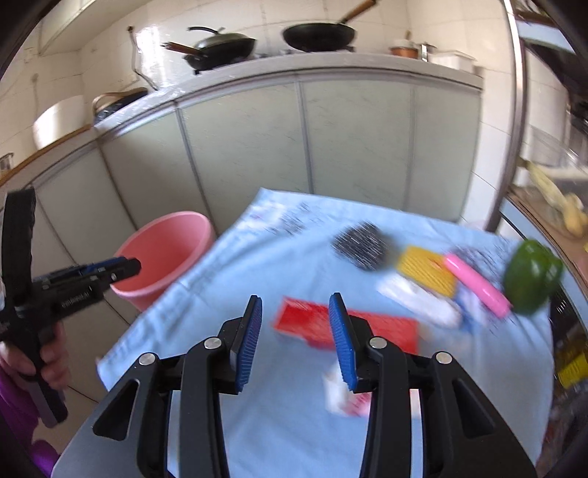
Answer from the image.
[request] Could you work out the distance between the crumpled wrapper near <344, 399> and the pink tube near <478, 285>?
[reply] approximately 19.5 centimeters
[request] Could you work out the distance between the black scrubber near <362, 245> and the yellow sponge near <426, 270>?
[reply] approximately 8.5 centimeters
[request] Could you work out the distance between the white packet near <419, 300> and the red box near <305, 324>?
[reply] approximately 12.5 centimeters
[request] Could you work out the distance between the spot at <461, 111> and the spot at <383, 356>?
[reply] approximately 97.2 centimeters
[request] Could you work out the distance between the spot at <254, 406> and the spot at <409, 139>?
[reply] approximately 85.8 centimeters
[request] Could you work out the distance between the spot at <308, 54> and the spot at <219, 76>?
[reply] approximately 27.0 centimeters
